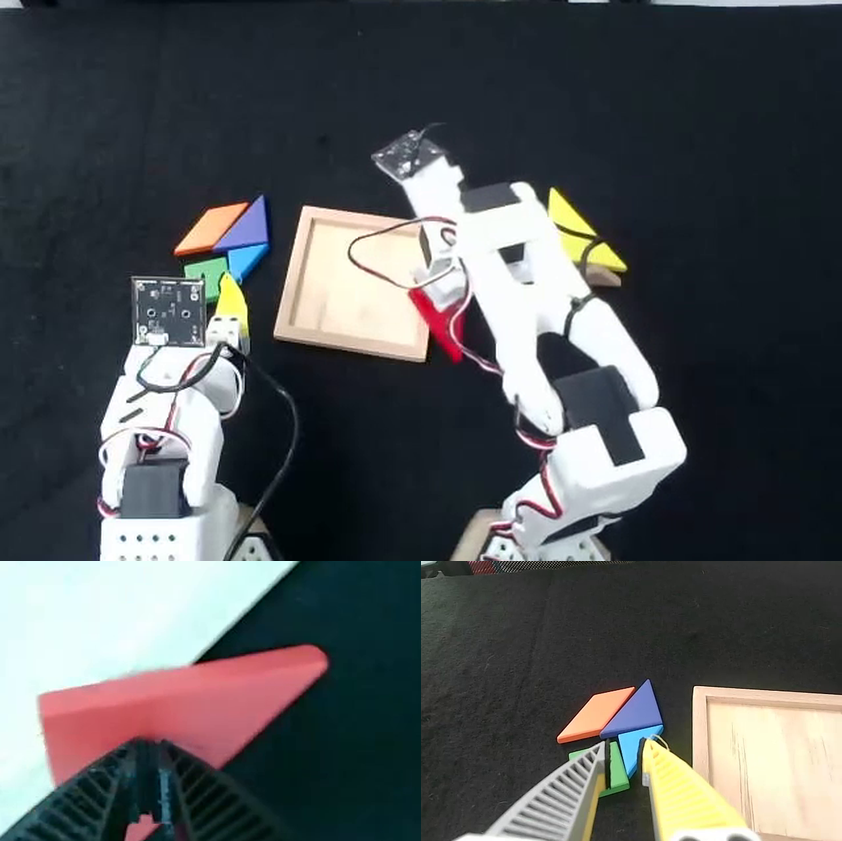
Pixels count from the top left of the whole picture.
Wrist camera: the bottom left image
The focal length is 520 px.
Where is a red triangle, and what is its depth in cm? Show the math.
Pixel: (203, 697)
Endpoints: (46, 744), (292, 700)
Size in the image = √((292 - 46)² + (744 - 700)²) = 250 px
Physical size ≈ 6.2 cm
Distance = focal length · physical size / size in the image = 520 · 6.2 / 250 = 12.9 cm
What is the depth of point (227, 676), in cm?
12.6
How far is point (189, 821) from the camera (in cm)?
10.0
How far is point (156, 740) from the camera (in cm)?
13.1
